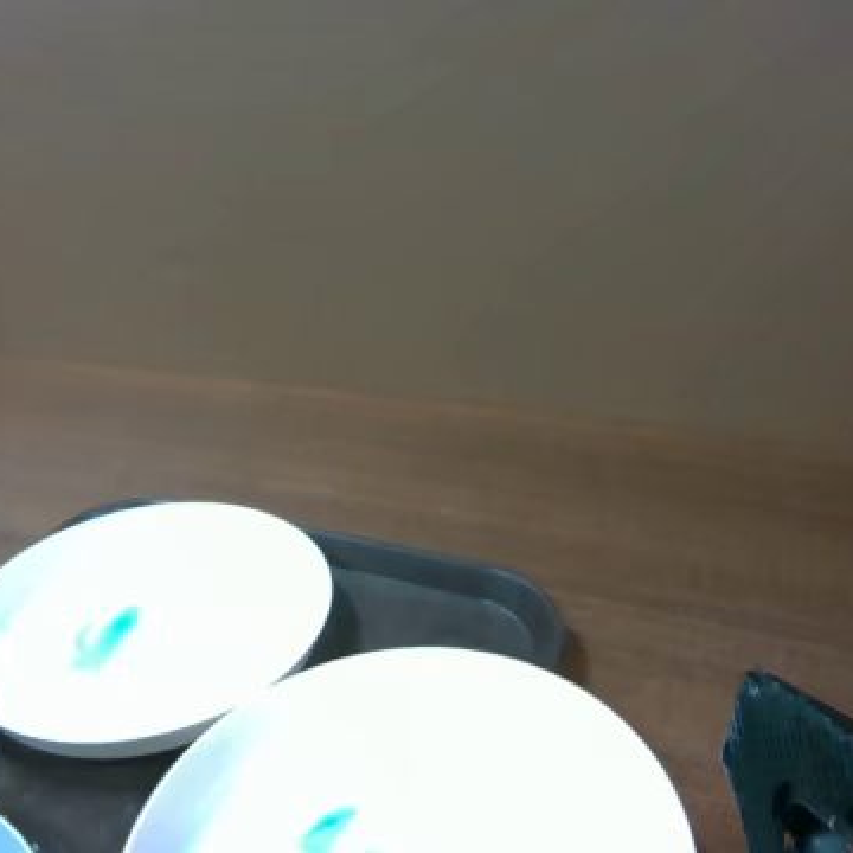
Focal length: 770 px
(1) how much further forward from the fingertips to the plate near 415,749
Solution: 0.151 m forward.
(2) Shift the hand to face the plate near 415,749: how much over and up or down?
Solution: 0.022 m to the right and 0.173 m down.
